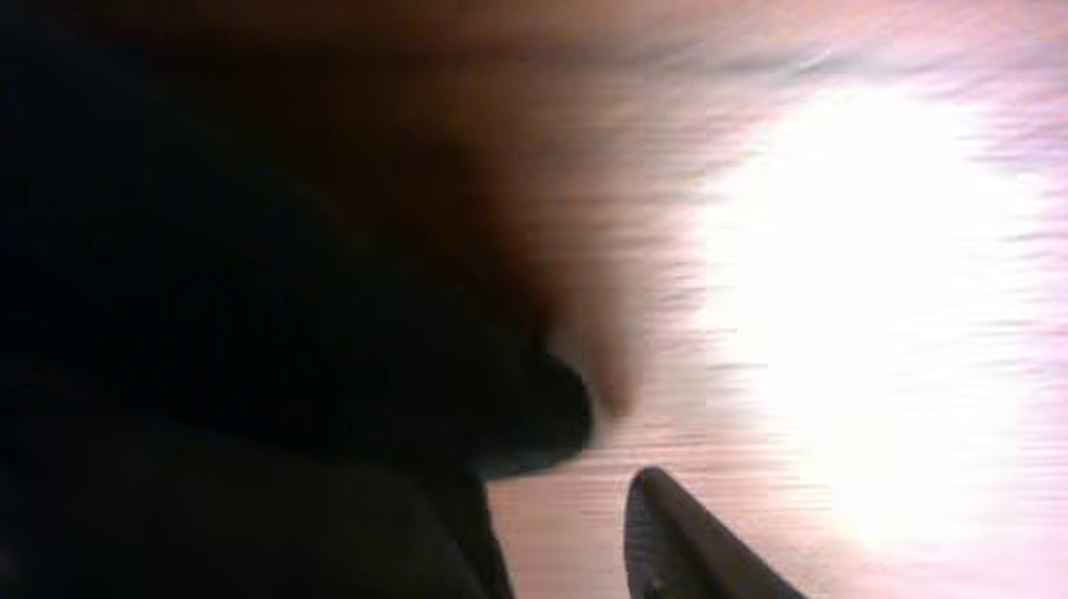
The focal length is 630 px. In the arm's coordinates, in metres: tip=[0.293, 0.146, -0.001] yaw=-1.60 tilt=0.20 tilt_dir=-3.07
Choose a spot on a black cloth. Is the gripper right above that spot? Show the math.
Black cloth: at (189, 366)
Where the gripper would land: (512, 493)
Offset right in the image ≈ -0.036 m
Offset up in the image ≈ 0.034 m
Image right, in the arm's axes = (cos(yaw), sin(yaw)) = (cos(-1.60), sin(-1.60)) = (-0.029, -1.000)
Image up, in the arm's axes = (-sin(yaw), cos(yaw)) = (1.000, -0.029)
Move = offset right · image right + offset up · image up = -0.036 · (-0.029, -1.000) + 0.034 · (1.000, -0.029) = (0.035, 0.035) m
Target = tip + move = (0.293, 0.146) + (0.035, 0.035) = (0.328, 0.181) m
Distance to move = √(0.035² + 0.035²) = 0.049 m
Lined up (within 0.02 m)? 0.049 ≥ 0.02, so no
